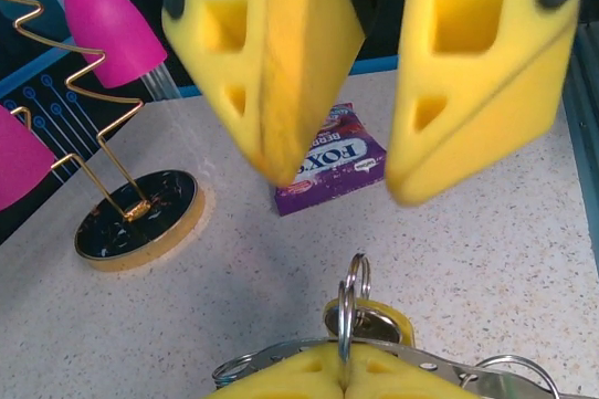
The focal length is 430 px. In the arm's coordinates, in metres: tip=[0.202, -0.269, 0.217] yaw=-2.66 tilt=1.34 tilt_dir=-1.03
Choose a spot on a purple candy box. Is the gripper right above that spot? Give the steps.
Purple candy box: pixel (328, 164)
Where the gripper would land: below the picture
Error right in the picture ≈ -0.064 m
Error up in the picture ≈ 0.342 m
Picture right, in the arm's axes = (cos(yaw), sin(yaw)) = (cos(-2.66), sin(-2.66)) = (-0.886, -0.463)
Picture up, in the arm's axes = (-sin(yaw), cos(yaw)) = (0.463, -0.886)
Move = error right × picture right + error up × picture up = -0.064 × (-0.886, -0.463) + 0.342 × (0.463, -0.886) = (0.215, -0.273) m
New position = tip + move = (0.202, -0.269) + (0.215, -0.273) = (0.417, -0.542) m
Length of the move = √(0.215² + (-0.273)²) = 0.347 m
Lined up (within 0.02 m)? 0.347 ≥ 0.02, so no
